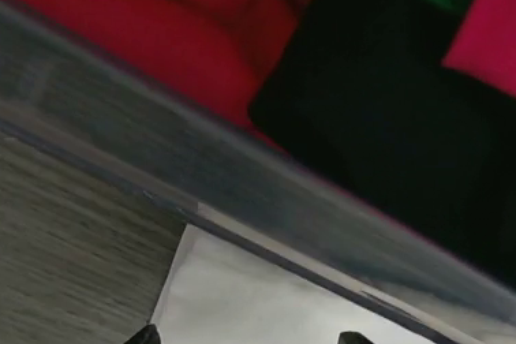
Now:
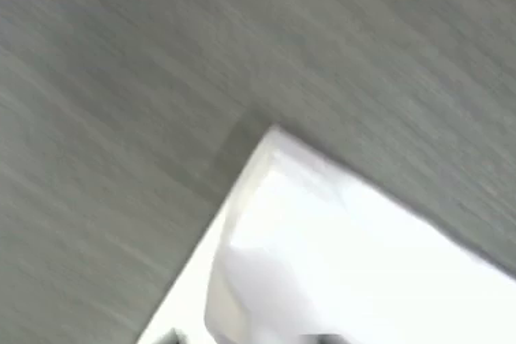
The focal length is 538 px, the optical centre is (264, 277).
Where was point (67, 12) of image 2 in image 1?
out of view
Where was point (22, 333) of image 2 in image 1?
out of view
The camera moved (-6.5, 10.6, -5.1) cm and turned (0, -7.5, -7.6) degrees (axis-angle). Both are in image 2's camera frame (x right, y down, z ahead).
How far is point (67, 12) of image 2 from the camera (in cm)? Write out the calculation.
In image 1: out of view, so can't triangulate
Depth: about 20.7 cm
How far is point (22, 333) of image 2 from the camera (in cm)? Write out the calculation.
In image 1: out of view, so can't triangulate
Depth: about 24.4 cm
